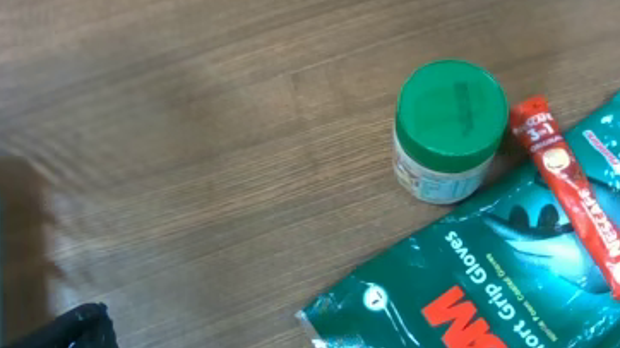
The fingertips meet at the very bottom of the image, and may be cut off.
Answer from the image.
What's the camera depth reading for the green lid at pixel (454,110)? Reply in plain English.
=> I'd say 32.6 cm.
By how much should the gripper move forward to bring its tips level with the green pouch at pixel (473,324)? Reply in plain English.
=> Still 18.1 cm.
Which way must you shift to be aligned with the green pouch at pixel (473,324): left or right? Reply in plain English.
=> Right, no doubt.
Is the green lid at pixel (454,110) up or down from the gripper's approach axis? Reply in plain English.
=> In the gripper frame, the vertical direction toward the green lid at pixel (454,110) is down.
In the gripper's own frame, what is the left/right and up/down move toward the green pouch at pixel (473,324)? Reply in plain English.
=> Shift 5.4 cm to the right and 17.7 cm down.
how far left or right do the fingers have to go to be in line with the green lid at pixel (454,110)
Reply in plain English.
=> Looks like 4.1 cm to the right.
